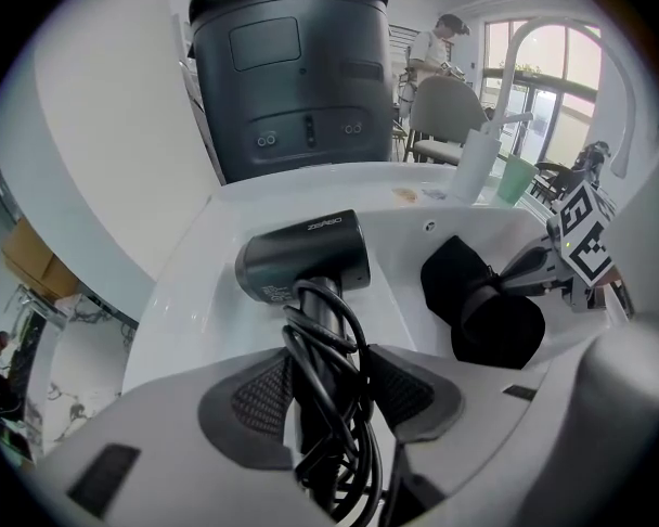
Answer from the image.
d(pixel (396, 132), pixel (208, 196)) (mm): 1197
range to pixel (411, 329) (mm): 236
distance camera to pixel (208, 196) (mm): 235
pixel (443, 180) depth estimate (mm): 253
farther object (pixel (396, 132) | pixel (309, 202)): pixel (396, 132)
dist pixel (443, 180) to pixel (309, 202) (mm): 254
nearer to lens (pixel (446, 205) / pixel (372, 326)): pixel (372, 326)
